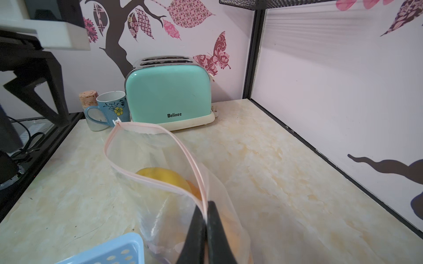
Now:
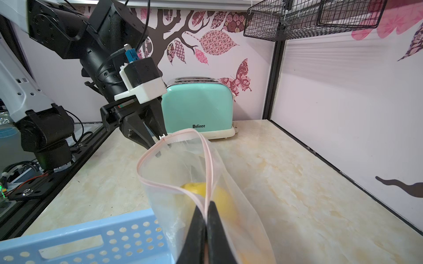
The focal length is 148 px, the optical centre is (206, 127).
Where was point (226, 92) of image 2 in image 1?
[202, 75]
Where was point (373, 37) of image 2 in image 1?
[359, 8]
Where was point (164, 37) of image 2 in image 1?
[122, 5]
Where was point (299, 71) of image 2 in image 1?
[280, 46]
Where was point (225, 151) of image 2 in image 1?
[205, 139]
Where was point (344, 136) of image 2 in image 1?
[321, 115]
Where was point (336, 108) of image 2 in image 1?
[315, 87]
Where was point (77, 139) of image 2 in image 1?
[24, 143]
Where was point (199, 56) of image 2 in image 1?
[168, 29]
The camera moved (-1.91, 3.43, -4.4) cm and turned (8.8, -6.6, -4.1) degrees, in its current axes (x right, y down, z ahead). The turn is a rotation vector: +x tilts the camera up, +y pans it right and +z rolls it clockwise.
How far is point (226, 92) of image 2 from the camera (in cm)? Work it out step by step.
Same point in image 1: (202, 75)
Lens distortion: small
Corrected for the turn = (202, 75) rotated by (-8.8, 6.6, 4.1) degrees = (222, 100)
Disparity in y = 100 − 92 = 8 px, too small to triangulate
Depth by eye ≈ 49.2 cm
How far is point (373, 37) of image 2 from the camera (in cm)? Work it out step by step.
Same point in image 1: (359, 8)
Lens distortion: small, but non-square pixels can throw off triangulation
Depth by eye ≈ 36.0 cm
